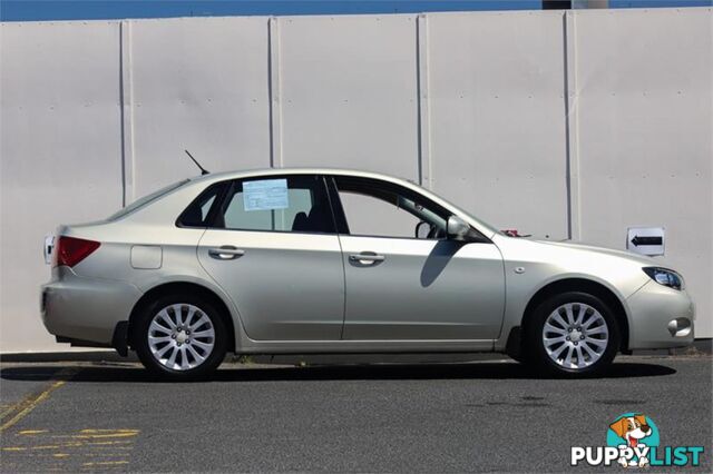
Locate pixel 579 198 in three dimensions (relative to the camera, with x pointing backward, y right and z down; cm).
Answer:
(-1280, 232, -40)

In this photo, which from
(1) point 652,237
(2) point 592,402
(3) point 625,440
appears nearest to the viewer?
(3) point 625,440

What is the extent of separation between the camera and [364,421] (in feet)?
24.7

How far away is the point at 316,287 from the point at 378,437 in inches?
96.9

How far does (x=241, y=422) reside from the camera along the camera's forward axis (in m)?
7.54

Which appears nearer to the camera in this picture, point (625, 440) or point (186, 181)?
point (625, 440)

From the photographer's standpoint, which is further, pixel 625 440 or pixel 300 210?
pixel 300 210

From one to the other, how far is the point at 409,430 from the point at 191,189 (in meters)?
3.15

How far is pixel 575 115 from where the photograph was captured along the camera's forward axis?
12.9m

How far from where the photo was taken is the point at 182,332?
9.27 meters

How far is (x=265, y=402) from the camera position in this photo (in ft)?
27.4

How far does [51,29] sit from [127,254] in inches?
176

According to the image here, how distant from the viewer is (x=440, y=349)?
9438 mm

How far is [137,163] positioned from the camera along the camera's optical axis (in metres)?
12.8

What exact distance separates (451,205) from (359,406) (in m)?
2.10

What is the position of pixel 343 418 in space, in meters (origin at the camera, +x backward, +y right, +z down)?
(-7.63, -0.08, 1.13)

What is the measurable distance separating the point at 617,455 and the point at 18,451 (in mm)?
3244

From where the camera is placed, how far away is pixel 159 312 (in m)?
9.24

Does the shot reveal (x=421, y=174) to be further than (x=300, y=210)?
Yes

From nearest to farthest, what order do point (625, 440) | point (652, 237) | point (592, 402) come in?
point (625, 440) → point (592, 402) → point (652, 237)

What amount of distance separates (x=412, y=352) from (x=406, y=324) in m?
0.26

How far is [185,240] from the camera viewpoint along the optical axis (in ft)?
30.6

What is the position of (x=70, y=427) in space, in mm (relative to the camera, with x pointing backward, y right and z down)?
(-7465, -1729, 1156)
